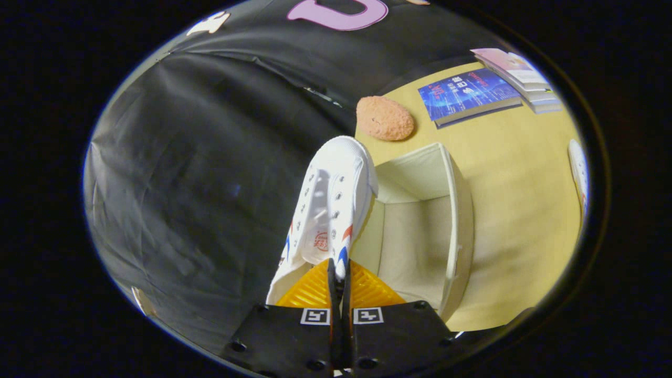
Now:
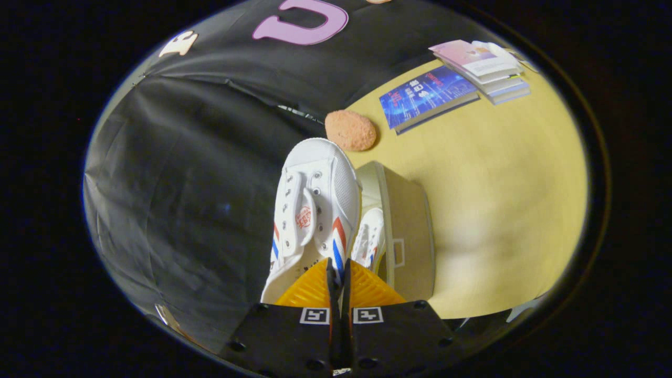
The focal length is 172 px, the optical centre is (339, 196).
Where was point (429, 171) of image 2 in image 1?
[471, 172]
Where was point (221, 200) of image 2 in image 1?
[230, 179]
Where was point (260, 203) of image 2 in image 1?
[272, 187]
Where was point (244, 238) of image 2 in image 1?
[249, 224]
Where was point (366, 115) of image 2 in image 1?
[403, 105]
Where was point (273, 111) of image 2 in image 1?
[299, 92]
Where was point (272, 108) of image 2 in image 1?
[298, 90]
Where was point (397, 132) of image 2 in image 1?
[437, 126]
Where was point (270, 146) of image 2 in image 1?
[292, 126]
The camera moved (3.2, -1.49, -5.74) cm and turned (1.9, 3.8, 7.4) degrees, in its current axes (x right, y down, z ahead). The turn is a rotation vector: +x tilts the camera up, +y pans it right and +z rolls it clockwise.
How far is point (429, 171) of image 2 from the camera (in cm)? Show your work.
Same point in image 1: (471, 172)
Lens distortion: too large to triangulate
Depth ≈ 32.6 cm
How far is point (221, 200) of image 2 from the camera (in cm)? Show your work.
Same point in image 1: (230, 179)
Lens distortion: too large to triangulate
Depth ≈ 46.7 cm
